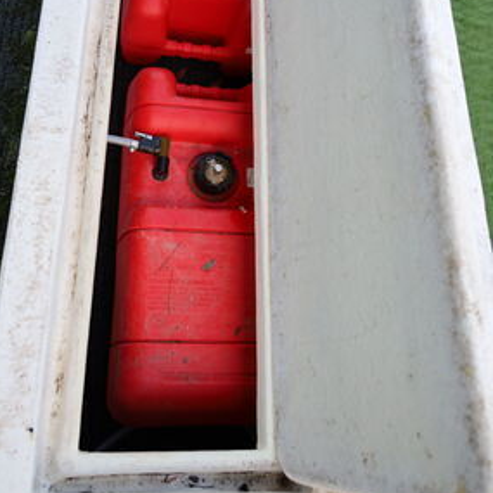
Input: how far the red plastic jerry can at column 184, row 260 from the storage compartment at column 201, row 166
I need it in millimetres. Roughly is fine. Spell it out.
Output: one hundred sixty-five millimetres
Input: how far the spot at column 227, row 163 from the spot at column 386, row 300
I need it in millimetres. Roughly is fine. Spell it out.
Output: four hundred seventy-three millimetres
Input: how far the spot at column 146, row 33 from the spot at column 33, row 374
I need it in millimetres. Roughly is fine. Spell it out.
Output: seven hundred twenty-eight millimetres
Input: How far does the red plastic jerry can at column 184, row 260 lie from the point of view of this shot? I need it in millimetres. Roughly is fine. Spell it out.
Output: one thousand eighty-five millimetres
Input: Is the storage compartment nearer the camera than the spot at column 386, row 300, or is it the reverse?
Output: the spot at column 386, row 300
